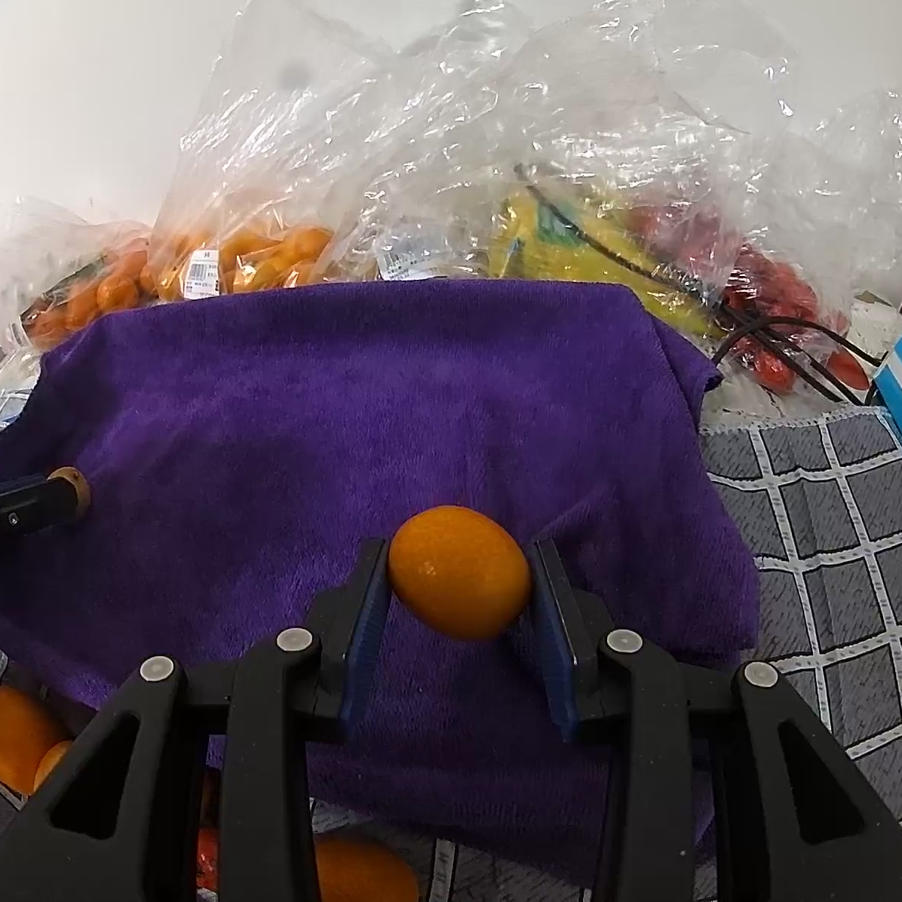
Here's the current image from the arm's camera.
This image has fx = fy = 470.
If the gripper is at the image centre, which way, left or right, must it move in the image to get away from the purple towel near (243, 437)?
right
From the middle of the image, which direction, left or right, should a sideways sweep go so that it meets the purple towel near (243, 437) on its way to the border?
left
